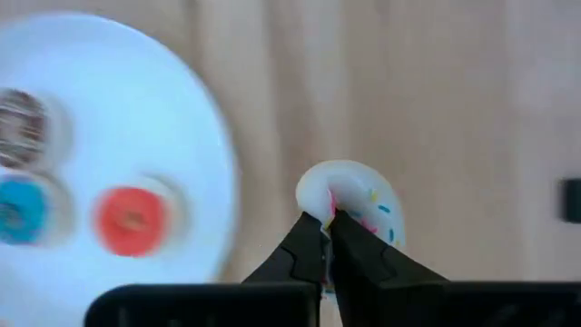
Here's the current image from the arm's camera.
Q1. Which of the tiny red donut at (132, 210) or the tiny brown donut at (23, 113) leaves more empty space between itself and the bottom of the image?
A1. the tiny brown donut

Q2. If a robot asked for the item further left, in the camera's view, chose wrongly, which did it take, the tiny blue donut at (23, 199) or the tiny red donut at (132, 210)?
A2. the tiny red donut

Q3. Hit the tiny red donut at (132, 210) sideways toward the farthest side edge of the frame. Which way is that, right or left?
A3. right

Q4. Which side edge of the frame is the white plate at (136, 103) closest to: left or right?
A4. left

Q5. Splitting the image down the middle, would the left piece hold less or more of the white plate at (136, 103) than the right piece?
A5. more

